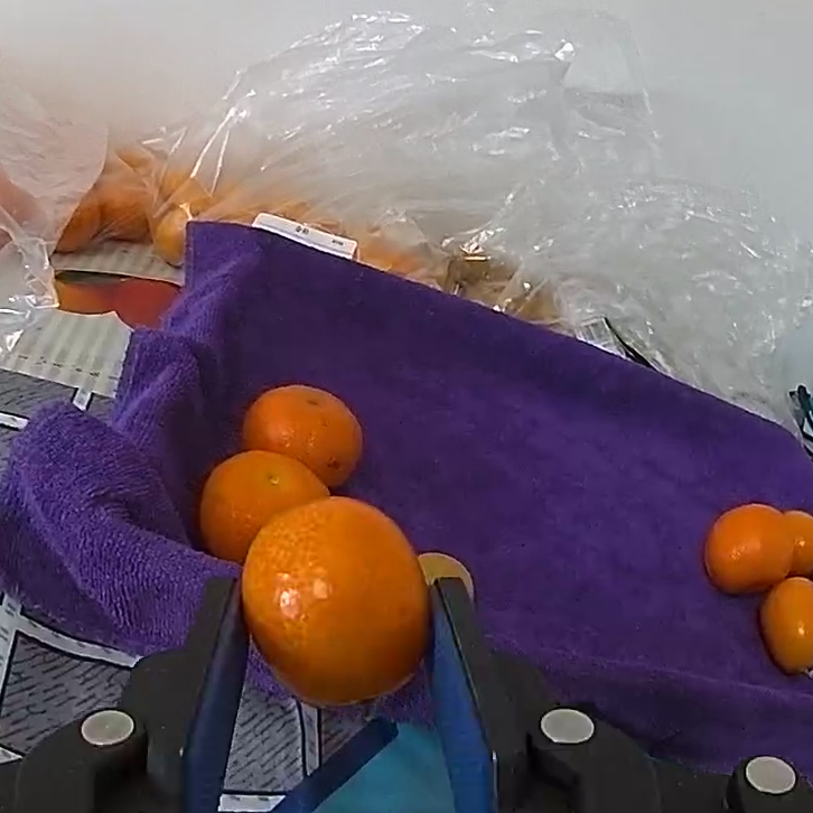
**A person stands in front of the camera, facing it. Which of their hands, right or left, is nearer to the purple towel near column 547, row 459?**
left

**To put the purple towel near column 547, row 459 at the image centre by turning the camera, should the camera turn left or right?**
right

